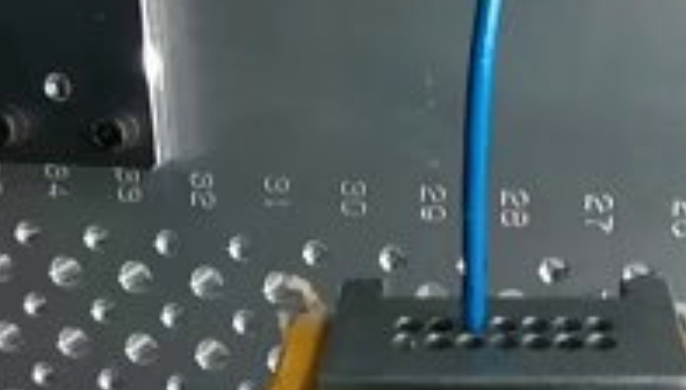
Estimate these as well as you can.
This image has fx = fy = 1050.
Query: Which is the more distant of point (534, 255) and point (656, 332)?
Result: Checking point (534, 255) against point (656, 332), the farther from the camera turns out to be point (534, 255).
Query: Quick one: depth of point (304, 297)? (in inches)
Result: The camera is separated from point (304, 297) by 10.4 inches.
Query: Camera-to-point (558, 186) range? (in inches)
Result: The distance from the camera to point (558, 186) is 9.4 inches.
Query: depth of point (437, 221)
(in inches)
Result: Along the camera's viewing axis, point (437, 221) is 9.9 inches out.
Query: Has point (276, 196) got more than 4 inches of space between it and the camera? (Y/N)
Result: Y
